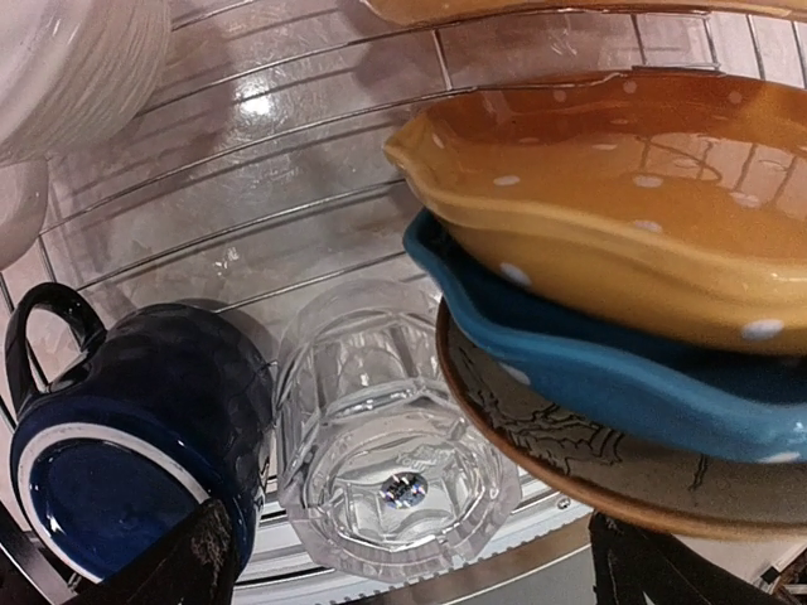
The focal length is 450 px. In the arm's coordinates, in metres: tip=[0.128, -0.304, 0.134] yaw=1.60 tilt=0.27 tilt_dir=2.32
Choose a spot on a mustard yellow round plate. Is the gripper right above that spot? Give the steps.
Mustard yellow round plate: at (637, 195)
Going straight down, the gripper lands at: (394, 473)
Error right in the picture: about 0.058 m
Error up in the picture: about 0.071 m
Picture right, in the arm's axes = (cos(yaw), sin(yaw)) = (cos(1.60), sin(1.60)) = (-0.029, 1.000)
Picture up, in the arm's axes = (-sin(yaw), cos(yaw)) = (-1.000, -0.029)
Move = error right * picture right + error up * picture up = 0.058 * (-0.029, 1.000) + 0.071 * (-1.000, -0.029) = (-0.073, 0.056) m
Goal = tip + move = (0.128, -0.304) + (-0.073, 0.056) = (0.055, -0.248) m
Distance to move = sqrt((-0.073)^2 + 0.056^2) = 0.092 m
Lined up (within 0.02 m)? 0.092 >= 0.02, so no
